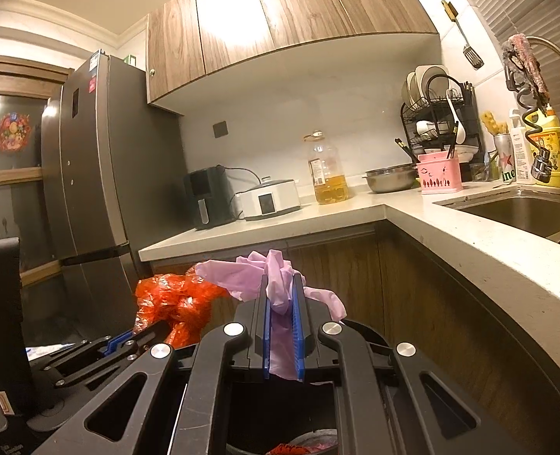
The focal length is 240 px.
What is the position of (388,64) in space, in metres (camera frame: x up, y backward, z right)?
(0.945, -1.046, 0.633)

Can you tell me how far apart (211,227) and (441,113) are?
1.180 meters

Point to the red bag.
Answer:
[178,301]

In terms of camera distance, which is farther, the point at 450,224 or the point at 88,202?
the point at 88,202

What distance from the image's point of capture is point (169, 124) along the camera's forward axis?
48.41 inches

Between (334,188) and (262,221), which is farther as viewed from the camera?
(334,188)

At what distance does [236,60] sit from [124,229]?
0.887 metres

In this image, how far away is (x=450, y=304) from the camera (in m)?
0.325

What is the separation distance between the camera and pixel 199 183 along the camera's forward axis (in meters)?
1.151

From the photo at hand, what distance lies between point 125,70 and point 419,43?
4.976 ft

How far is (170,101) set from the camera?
108.2 cm

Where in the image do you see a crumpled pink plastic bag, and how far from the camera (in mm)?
(271,270), 129 mm

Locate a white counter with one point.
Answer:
[476,250]

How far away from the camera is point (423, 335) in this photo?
47.1 cm

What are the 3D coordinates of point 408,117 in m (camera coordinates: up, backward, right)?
(0.597, -1.065, 0.697)

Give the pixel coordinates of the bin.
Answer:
(282, 452)

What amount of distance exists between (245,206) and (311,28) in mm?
889

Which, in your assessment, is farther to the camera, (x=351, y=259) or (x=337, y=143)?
(x=337, y=143)

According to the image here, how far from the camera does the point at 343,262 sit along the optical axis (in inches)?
30.14

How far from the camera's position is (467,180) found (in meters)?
0.746

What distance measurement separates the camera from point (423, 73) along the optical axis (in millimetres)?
705
